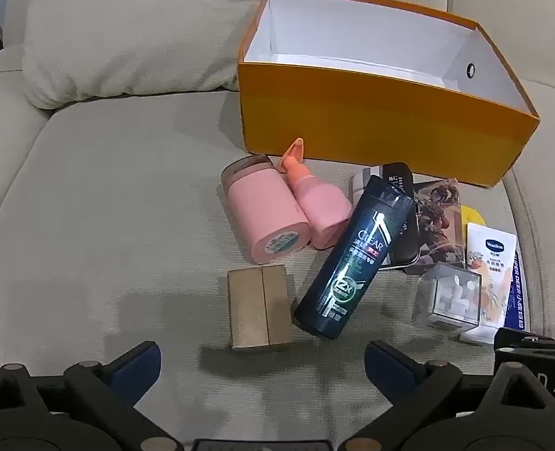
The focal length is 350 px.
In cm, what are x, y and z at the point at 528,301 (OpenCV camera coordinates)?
(25.4, 6.8, 27.8)

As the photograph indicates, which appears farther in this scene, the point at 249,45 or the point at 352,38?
the point at 352,38

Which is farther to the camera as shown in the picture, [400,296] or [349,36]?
[349,36]

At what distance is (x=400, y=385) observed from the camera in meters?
0.099

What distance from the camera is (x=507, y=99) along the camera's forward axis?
0.956 ft

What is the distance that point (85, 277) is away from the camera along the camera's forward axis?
30.6cm

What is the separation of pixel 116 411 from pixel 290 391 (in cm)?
20.8

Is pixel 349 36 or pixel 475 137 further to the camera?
pixel 349 36

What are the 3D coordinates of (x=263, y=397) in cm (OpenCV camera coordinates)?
(-1.1, 13.2, 24.6)

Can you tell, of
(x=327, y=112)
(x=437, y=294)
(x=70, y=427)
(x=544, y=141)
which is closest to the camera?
(x=70, y=427)

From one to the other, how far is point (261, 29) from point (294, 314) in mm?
314

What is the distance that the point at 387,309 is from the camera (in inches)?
11.06

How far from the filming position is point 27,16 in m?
0.361

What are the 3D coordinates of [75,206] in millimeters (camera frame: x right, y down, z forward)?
(-231, -28, 354)

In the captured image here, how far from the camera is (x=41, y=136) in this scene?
430mm

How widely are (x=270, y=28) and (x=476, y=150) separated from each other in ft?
0.980

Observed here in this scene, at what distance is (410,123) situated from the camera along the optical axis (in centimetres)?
30.0

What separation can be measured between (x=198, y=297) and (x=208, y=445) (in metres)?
0.244

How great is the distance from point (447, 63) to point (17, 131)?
0.653m

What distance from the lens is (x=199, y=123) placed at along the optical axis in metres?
0.407

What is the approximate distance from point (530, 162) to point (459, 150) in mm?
173

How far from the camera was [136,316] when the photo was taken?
28.4 centimetres

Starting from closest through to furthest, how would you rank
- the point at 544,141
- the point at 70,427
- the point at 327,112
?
the point at 70,427 → the point at 327,112 → the point at 544,141
